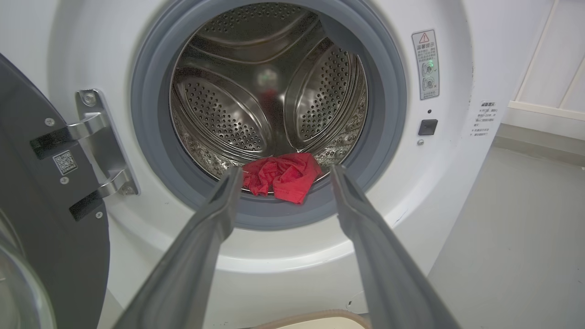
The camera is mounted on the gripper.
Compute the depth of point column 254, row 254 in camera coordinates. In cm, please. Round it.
In camera coordinates, point column 254, row 254 has a depth of 40cm.

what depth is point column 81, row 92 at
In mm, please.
Point column 81, row 92 appears at a camera distance of 241mm.

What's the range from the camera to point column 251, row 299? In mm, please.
Point column 251, row 299 is at a depth of 436mm.

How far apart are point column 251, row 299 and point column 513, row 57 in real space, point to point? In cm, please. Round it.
The vector from point column 251, row 299 to point column 513, row 57 has a length of 55cm.

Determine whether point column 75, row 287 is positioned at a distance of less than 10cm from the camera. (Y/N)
N

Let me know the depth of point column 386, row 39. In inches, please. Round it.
Point column 386, row 39 appears at a camera distance of 10in.

